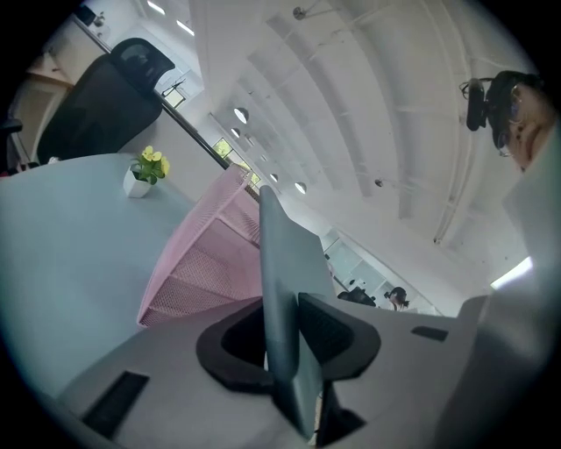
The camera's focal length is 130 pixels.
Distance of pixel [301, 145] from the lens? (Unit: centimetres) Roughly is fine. Roughly 395 centimetres.
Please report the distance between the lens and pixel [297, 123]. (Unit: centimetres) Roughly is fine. Approximately 332 centimetres.
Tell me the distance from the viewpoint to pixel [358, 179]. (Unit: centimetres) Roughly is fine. It's about 342 centimetres away.
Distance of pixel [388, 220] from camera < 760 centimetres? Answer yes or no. yes
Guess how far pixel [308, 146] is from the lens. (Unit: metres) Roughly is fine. Around 3.82 metres.
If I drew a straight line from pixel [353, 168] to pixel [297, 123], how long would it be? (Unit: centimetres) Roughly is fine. Close to 211 centimetres.
